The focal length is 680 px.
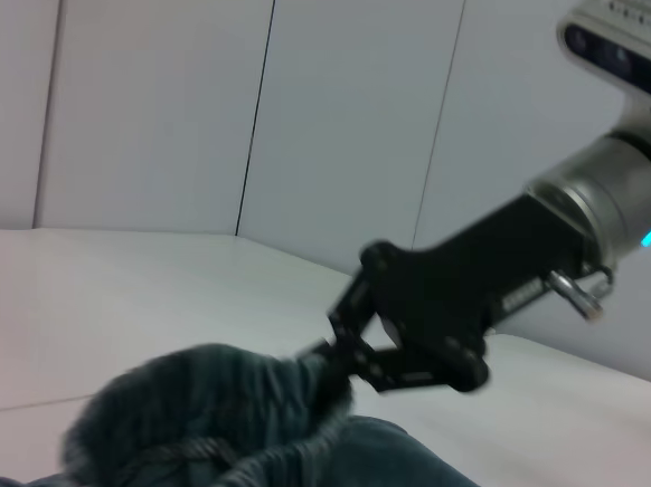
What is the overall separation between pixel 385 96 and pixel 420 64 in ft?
0.253

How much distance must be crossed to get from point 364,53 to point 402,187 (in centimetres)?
24.0

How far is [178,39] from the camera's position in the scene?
3.742 ft

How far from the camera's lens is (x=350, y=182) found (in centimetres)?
116.2

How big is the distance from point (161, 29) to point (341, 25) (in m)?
0.301

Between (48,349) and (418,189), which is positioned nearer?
(48,349)

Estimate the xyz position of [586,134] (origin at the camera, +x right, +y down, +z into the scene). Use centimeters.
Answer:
(33.5, -14.0, 89.2)

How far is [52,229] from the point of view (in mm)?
1067

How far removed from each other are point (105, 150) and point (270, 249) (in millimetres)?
343

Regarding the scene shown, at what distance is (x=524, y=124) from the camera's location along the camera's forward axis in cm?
95.2

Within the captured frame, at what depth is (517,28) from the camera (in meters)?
0.962

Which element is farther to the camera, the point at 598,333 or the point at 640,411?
the point at 598,333

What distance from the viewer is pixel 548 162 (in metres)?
0.927

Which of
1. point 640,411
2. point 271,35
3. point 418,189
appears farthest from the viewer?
point 271,35

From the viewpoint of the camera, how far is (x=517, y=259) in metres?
0.344

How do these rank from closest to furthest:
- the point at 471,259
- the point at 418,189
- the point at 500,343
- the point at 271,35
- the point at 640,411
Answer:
1. the point at 471,259
2. the point at 640,411
3. the point at 500,343
4. the point at 418,189
5. the point at 271,35

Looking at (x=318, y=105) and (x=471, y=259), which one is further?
(x=318, y=105)

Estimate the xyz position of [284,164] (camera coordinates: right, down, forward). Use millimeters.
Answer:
(-76, -147, 1267)

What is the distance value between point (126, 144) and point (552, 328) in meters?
0.715

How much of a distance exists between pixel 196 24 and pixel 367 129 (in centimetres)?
34.1

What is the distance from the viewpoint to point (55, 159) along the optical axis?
3.402ft

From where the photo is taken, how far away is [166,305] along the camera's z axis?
2.492 ft

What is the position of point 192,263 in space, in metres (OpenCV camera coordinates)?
(-0.199, 0.030, 1.019)
